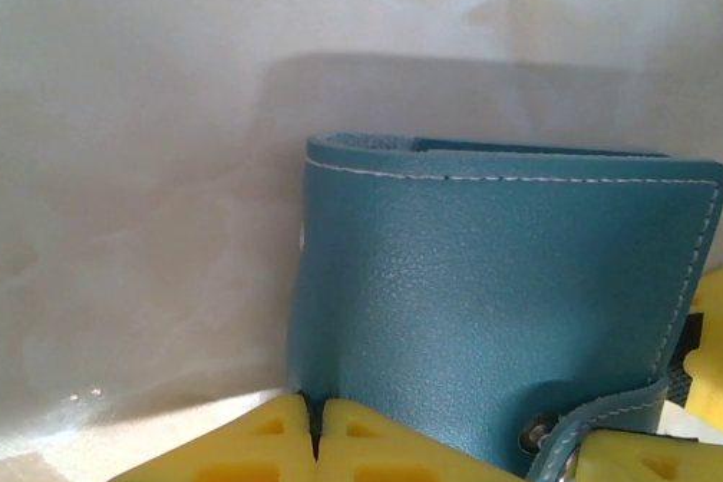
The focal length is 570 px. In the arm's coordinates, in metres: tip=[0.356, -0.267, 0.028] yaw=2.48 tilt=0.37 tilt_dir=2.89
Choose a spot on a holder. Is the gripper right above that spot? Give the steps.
Holder: at (495, 291)
Going straight down, the gripper lands at: (295, 388)
Offset right in the image ~ 0.028 m
Offset up in the image ~ 0.023 m
Image right, in the arm's axes = (cos(yaw), sin(yaw)) = (cos(2.48), sin(2.48)) = (-0.789, 0.614)
Image up, in the arm's axes = (-sin(yaw), cos(yaw)) = (-0.614, -0.789)
Move = offset right * image right + offset up * image up = 0.028 * (-0.789, 0.614) + 0.023 * (-0.614, -0.789) = (-0.036, -0.001) m
New position = tip + move = (0.356, -0.267) + (-0.036, -0.001) = (0.320, -0.268) m
Length of the move = sqrt((-0.036)**2 + (-0.001)**2) = 0.036 m
Lined up (within 0.02 m)? 0.036 >= 0.02, so no
